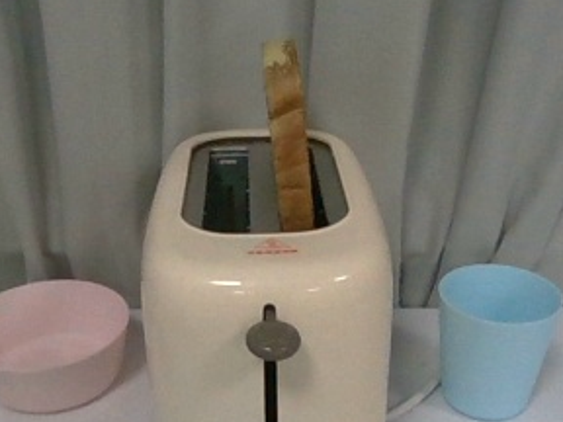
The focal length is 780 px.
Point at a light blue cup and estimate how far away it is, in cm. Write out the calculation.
Location: (505, 352)
Opposite edges: (501, 266), (501, 419)
Span in pixels = 419 - 266 = 153 px
Actual span ≈ 10.1 cm
Distance = focal length · actual span / span in pixels = 780 · 10.1 / 153 = 51.5 cm
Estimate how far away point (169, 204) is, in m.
0.424
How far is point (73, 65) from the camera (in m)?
0.501
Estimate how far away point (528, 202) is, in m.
0.554
